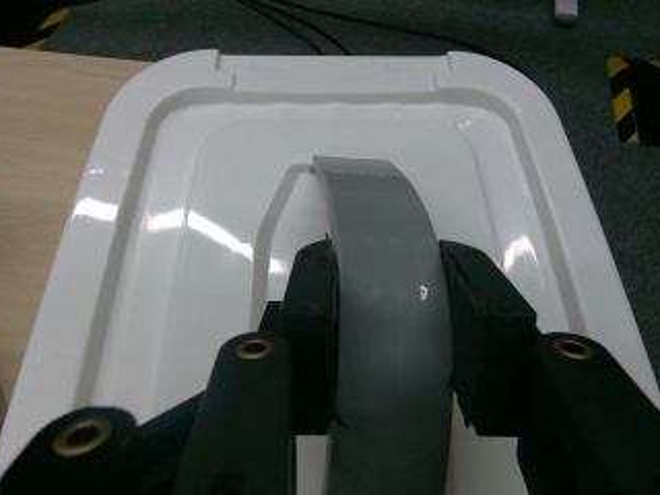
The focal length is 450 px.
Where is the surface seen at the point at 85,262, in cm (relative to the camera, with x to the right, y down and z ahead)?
(-7.6, 0.5, 14.2)

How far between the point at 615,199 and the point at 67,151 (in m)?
1.156

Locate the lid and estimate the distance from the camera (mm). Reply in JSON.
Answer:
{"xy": [157, 277], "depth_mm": 152}

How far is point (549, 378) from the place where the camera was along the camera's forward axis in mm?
62

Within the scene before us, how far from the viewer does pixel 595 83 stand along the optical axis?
1.249 meters

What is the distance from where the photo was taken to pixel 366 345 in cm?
8.4

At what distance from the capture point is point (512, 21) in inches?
54.87

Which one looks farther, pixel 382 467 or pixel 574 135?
pixel 574 135

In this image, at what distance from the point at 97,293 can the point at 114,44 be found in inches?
59.45

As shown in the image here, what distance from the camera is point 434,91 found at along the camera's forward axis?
7.30 inches

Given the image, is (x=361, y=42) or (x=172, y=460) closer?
(x=172, y=460)

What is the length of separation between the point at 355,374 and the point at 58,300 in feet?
0.323

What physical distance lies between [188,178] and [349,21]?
1.421 metres

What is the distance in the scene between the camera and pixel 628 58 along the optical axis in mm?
1302

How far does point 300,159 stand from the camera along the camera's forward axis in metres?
0.177

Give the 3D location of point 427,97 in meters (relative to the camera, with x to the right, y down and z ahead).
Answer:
(0.041, -0.063, 0.187)

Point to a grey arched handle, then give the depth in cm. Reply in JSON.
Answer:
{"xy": [378, 221], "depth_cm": 9.9}

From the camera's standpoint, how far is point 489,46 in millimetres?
1336

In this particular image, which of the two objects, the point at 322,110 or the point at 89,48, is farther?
the point at 89,48
